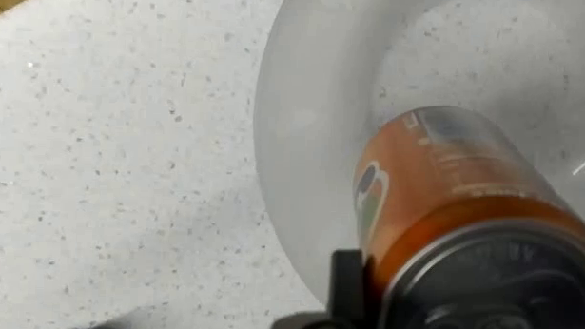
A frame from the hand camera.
Check whether the distance from the camera to the can at (450, 162) is below 37 centimeters.
Yes
Depth order question: does point (491, 103) come after point (464, 203) going away from the camera?
Yes
Would you say point (419, 222) lies more than 20 centimeters from where the camera is?
No
Roughly how much farther back than point (514, 324) is point (354, 125) in cm? Leave out the unit.
18.2
For the log: distance between the can at (450, 162) and point (341, 161) in cm? Leave out the unit.
15.2
